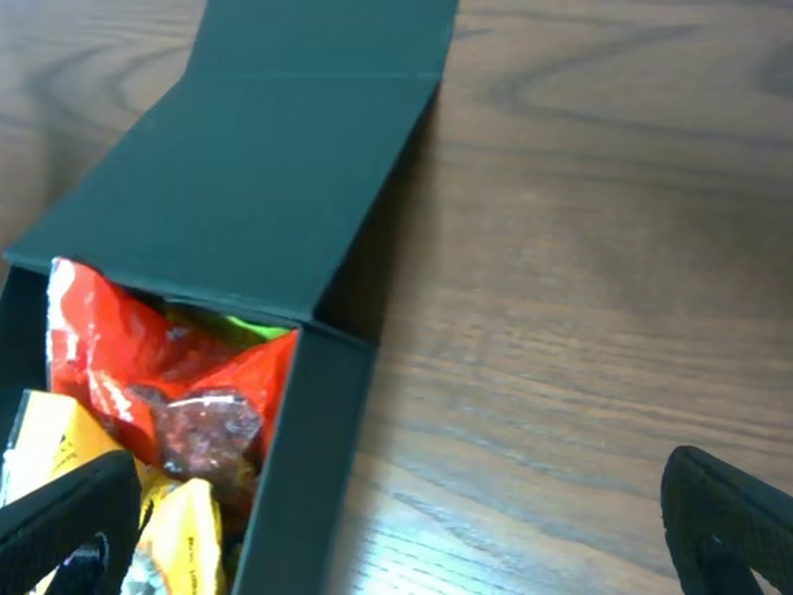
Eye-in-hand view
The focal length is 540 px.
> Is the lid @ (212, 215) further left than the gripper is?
Yes.
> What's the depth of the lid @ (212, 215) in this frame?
The photo places the lid @ (212, 215) at a depth of 0.279 metres.
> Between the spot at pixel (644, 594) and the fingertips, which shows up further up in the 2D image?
The fingertips are further up in the 2D image.
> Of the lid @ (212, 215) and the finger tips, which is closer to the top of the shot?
The lid @ (212, 215) is closer to the top edge than the finger tips.
